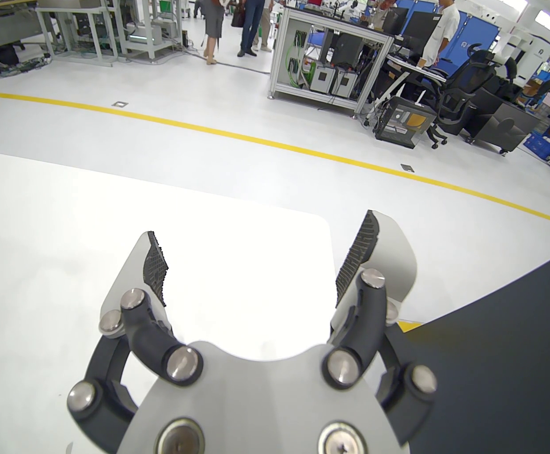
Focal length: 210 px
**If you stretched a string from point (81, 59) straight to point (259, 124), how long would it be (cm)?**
284.2 cm

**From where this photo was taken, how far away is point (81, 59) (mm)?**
2543 mm

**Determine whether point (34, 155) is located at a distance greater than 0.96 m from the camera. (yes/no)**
yes

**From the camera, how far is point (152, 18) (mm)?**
2921 mm

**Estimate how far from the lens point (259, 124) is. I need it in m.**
2.119 m

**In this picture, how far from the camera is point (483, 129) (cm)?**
288.3 cm

